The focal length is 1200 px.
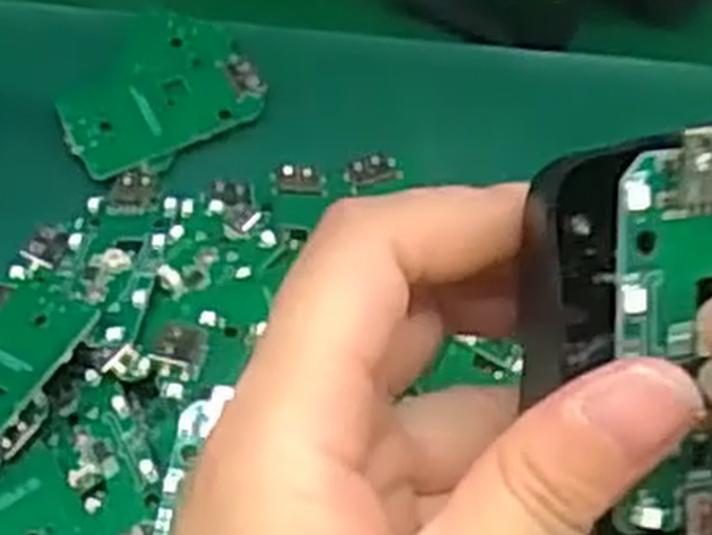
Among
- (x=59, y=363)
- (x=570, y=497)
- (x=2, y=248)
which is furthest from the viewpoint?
(x=2, y=248)

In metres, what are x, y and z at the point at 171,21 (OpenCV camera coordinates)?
(-0.061, -0.080, 0.396)

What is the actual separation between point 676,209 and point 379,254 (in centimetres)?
4.5

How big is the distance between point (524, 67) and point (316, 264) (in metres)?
0.232

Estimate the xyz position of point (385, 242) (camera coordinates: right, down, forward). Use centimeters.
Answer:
(0.4, -0.4, 18.9)

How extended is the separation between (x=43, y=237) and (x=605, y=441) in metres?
0.218

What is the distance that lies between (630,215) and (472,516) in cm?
5.2

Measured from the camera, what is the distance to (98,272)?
0.339 m

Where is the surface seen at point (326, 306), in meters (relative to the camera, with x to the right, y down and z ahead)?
(-0.005, 0.006, 0.184)

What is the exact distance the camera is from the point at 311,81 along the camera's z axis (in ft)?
1.278

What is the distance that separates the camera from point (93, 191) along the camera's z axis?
1.185ft

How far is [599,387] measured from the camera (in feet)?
0.580

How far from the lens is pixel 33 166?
36.3cm

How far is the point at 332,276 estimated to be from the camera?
0.186 m

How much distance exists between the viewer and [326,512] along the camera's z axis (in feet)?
0.568

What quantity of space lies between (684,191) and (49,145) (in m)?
0.230

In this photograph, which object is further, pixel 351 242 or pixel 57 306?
pixel 57 306

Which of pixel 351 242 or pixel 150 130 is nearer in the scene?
pixel 351 242

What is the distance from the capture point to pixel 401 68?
0.398m

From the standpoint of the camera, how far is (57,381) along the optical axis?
0.320m

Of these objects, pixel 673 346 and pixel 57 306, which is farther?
pixel 57 306

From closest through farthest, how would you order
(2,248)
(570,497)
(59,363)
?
(570,497)
(59,363)
(2,248)

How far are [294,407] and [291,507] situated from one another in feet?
0.051
